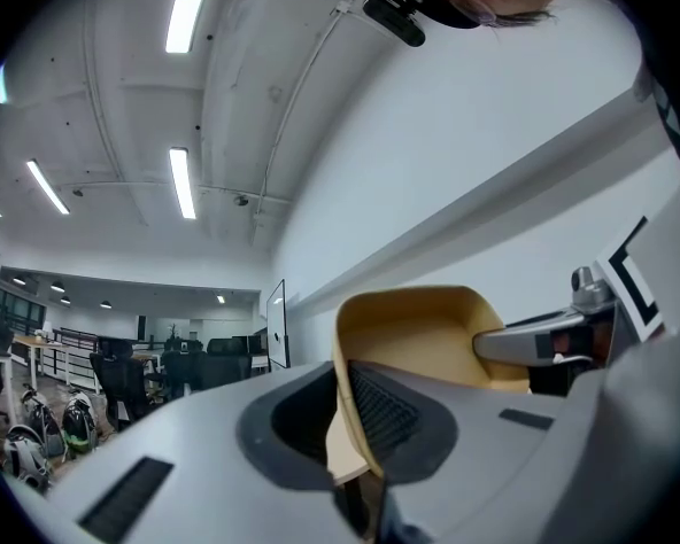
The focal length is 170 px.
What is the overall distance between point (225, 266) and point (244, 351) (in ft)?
7.891

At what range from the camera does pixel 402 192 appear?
2.541ft

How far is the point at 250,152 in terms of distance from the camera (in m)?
1.861

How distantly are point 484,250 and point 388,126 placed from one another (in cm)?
92.4

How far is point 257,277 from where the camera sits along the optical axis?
353.5 cm

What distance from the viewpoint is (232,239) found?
3475mm

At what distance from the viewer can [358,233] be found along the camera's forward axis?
1.029 meters

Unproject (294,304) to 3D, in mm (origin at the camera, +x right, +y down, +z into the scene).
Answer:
(-518, 373, 1910)

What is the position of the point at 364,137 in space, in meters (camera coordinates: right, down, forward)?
(0.184, -1.008, 1.100)

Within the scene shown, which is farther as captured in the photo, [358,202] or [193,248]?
[193,248]

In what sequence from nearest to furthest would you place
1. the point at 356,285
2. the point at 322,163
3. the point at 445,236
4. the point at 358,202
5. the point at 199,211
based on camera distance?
the point at 445,236 < the point at 358,202 < the point at 356,285 < the point at 322,163 < the point at 199,211

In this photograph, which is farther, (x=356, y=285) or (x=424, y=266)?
(x=356, y=285)

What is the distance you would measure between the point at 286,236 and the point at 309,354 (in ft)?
5.733

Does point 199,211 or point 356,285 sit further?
point 199,211

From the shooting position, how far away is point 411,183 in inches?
28.77

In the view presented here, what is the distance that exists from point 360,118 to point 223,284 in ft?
11.511

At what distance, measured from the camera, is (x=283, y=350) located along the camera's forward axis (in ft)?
5.181

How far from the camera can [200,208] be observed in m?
2.498

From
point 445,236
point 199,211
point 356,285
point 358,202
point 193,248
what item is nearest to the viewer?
point 445,236

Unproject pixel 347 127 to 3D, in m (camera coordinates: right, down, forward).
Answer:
(0.071, -1.339, 1.340)

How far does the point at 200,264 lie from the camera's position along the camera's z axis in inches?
115.35

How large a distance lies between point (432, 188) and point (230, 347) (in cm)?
200.8

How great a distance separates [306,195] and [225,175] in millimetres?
1327
